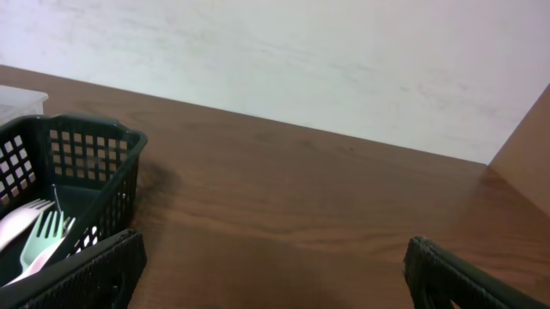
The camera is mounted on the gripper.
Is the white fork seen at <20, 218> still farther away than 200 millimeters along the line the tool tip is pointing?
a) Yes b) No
b)
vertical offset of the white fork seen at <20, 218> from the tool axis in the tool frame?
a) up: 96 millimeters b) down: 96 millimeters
b)
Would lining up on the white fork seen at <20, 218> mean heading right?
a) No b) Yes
a)
